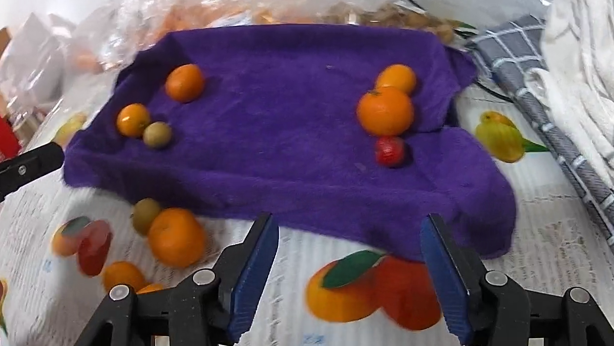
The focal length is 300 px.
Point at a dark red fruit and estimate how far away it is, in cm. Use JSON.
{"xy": [390, 147], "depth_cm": 21.1}
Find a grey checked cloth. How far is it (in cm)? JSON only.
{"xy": [495, 52], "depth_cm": 27.8}
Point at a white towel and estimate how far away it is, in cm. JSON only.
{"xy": [606, 134], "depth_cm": 18.0}
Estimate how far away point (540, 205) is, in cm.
19.6
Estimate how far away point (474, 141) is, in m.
0.191
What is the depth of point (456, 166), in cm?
18.4
